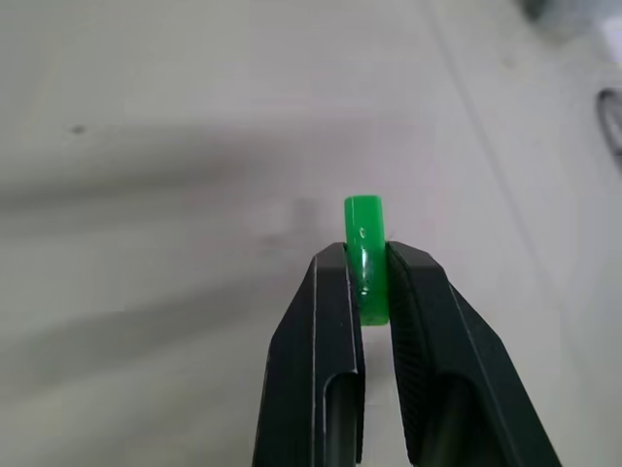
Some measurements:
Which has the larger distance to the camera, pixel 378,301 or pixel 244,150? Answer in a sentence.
Pixel 244,150 sits farther back.
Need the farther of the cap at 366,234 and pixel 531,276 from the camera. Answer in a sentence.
My answer is pixel 531,276.
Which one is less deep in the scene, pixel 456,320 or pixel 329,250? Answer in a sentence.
It looks like pixel 456,320 is nearer.
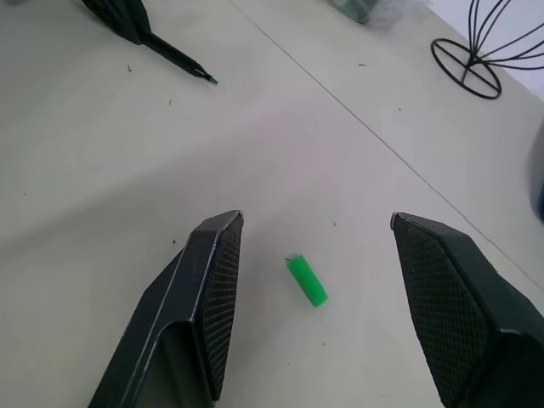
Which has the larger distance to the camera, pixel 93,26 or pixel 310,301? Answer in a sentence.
Pixel 93,26 sits farther back.
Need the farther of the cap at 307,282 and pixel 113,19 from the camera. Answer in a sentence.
My answer is pixel 113,19.
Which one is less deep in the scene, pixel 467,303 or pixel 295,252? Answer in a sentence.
It looks like pixel 467,303 is nearer.
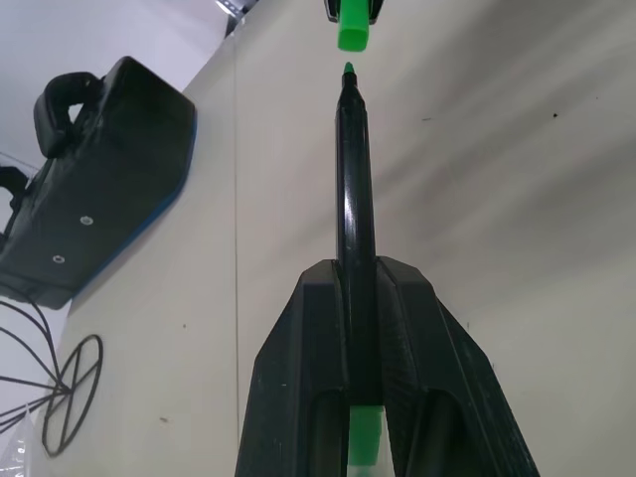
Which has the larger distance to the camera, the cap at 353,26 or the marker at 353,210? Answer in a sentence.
The cap sits farther back.
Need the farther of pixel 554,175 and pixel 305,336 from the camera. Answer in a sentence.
My answer is pixel 554,175.
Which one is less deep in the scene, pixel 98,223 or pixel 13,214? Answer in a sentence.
It looks like pixel 98,223 is nearer.
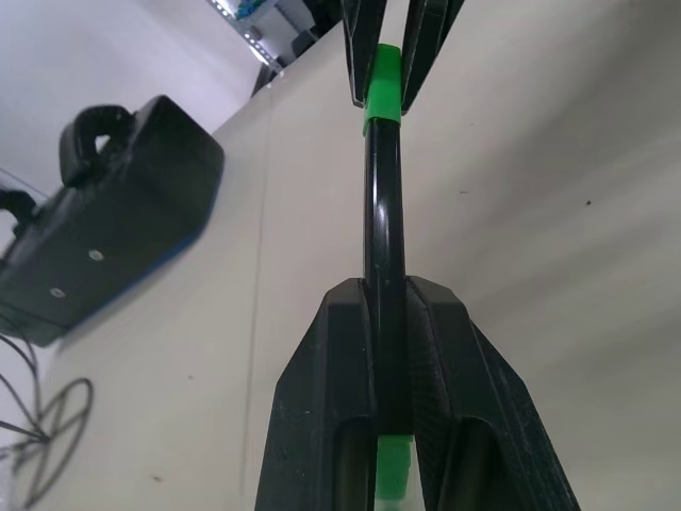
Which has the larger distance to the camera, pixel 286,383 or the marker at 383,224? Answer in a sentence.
The marker at 383,224 sits farther back.
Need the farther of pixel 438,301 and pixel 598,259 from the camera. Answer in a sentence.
My answer is pixel 598,259.
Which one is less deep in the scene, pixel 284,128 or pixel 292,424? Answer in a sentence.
It looks like pixel 292,424 is nearer.
